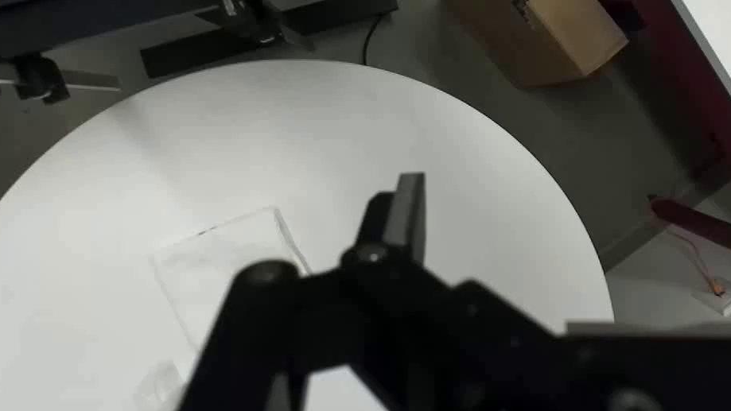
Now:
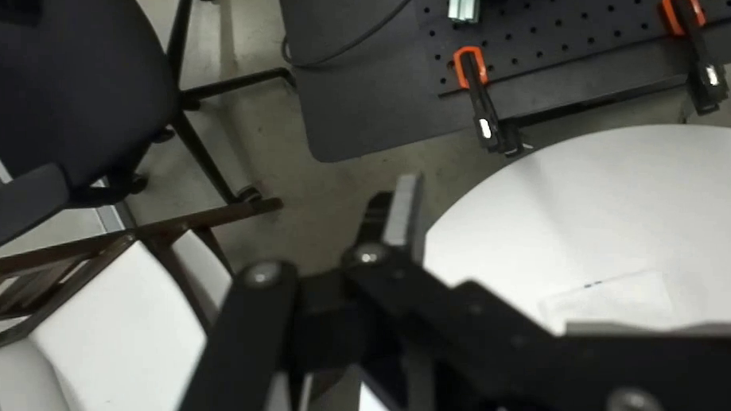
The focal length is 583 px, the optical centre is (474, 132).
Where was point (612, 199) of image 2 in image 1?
[217, 140]
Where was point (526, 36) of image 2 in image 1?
out of view
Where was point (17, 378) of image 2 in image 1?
out of view
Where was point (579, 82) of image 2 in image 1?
[101, 12]
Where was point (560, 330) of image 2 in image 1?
[171, 283]
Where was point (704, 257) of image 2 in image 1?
[316, 189]
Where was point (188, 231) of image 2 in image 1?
out of view
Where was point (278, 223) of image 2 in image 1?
out of view
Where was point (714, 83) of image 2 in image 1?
[244, 13]
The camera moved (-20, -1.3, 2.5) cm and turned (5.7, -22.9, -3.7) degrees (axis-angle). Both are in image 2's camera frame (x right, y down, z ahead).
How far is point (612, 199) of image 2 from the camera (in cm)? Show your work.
In image 1: (217, 140)
Lens distortion: small
Without the rotation = (217, 140) rotated by (-5.7, 22.9, 3.7) degrees = (463, 188)
Shift in x = 463 - 612 = -149 px
Pixels from centre = 463 - 474 = -11 px
Depth = (focal length · move right - pixels from centre · move ahead) / shift = (583 · (-20) - (-11) · 2.5) / (-149) = (-11660 - (-27.5)) / (-149) = -11632.5 / (-149) = 78.1 cm
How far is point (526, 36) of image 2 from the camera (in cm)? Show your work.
In image 1: out of view, so can't triangulate
Estimated depth ≈ 58.9 cm
